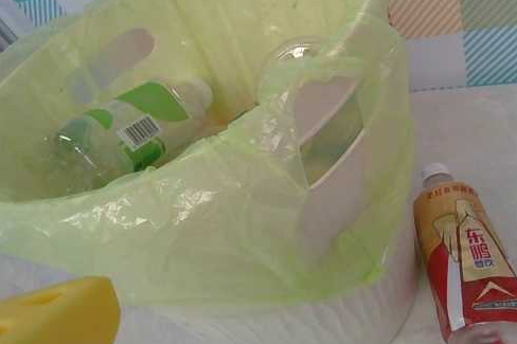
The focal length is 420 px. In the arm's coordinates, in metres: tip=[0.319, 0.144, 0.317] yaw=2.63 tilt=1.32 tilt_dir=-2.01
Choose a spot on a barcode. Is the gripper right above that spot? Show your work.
Barcode: at (143, 130)
Where the gripper would land: below the picture
Offset right in the picture ≈ -0.150 m
Offset up in the picture ≈ 0.180 m
Picture right, in the arm's axes = (cos(yaw), sin(yaw)) = (cos(2.63), sin(2.63)) = (-0.872, 0.490)
Picture up, in the arm's axes = (-sin(yaw), cos(yaw)) = (-0.490, -0.872)
Move = offset right · picture right + offset up · picture up = -0.150 · (-0.872, 0.490) + 0.180 · (-0.490, -0.872) = (0.043, -0.230) m
Target = tip + move = (0.319, 0.144) + (0.043, -0.230) = (0.362, -0.086) m
Distance to move = √(0.043² + (-0.230)²) = 0.234 m
Lined up (within 0.02 m)? 0.234 ≥ 0.02, so no
